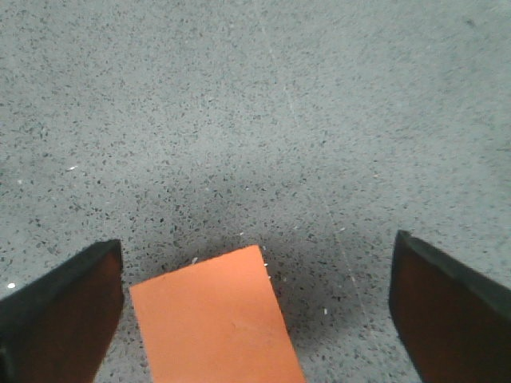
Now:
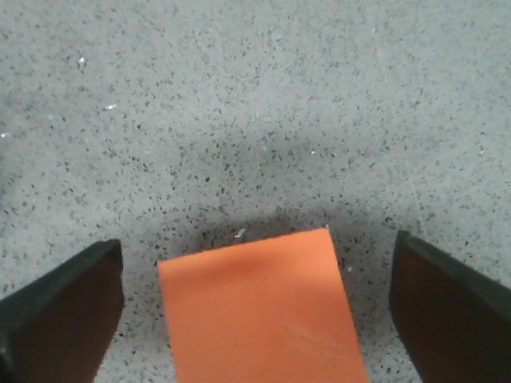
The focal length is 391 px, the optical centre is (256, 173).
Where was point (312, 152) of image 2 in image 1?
[246, 189]
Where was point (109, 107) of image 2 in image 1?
[71, 168]
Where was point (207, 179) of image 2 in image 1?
[161, 220]
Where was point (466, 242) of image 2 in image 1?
[372, 247]
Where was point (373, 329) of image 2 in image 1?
[308, 326]
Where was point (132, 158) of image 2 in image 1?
[95, 209]
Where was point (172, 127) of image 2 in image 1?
[128, 179]
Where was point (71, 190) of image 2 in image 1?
[43, 242]
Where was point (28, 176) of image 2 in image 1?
[4, 235]
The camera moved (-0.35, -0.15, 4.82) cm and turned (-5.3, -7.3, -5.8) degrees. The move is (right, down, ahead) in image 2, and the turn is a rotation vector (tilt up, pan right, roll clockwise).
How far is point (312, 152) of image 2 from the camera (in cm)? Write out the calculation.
In image 1: (246, 189)
Lens distortion: small
Without the rotation = (246, 189) rotated by (5.3, 7.3, 5.8) degrees = (296, 154)
Disparity in x = 296 - 312 = -16 px
Pixels from centre = 296 - 256 = 40 px
Depth = (focal length · move right - pixels from centre · move ahead) / disparity = (391 · (-0.35) - 40 · 4.82) / (-16) = (-136.85 - 192.8) / (-16) = -329.65 / (-16) = 20.6 cm
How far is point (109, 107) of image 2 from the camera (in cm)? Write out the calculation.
In image 1: (71, 168)
Lens distortion: small
Without the rotation = (71, 168) rotated by (5.3, 7.3, 5.8) degrees = (131, 117)
Disparity in x = 131 - 109 = 22 px
Pixels from centre = 131 - 256 = -125 px
Depth = (focal length · move right - pixels from centre · move ahead) / disparity = (391 · (-0.35) - (-125) · 4.82) / 22 = (-136.85 - (-602.5)) / 22 = 465.65 / 22 = 21.2 cm
